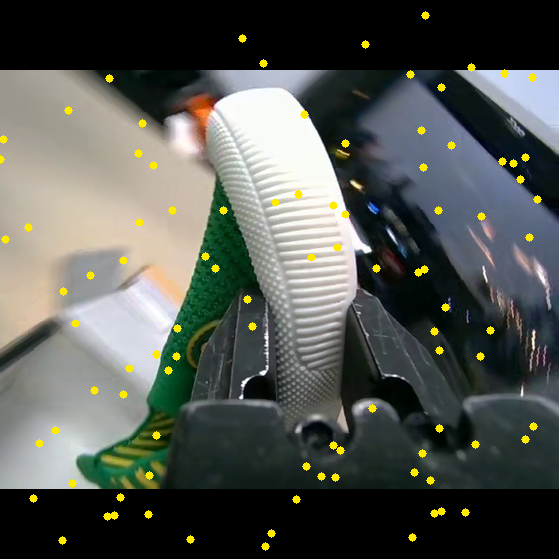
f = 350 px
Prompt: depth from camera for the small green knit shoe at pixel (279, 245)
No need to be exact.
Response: 3 in.

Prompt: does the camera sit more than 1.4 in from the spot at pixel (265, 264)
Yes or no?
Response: Yes.

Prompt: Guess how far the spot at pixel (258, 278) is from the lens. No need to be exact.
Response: 3 in.

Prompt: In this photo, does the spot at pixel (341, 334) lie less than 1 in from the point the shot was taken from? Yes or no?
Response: No.

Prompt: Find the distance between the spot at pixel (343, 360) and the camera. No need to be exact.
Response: 3 in.

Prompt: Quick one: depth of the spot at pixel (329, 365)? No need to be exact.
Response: 3 in.

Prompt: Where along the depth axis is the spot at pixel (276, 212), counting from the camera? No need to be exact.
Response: 3 in.

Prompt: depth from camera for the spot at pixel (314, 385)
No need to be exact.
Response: 3 in.

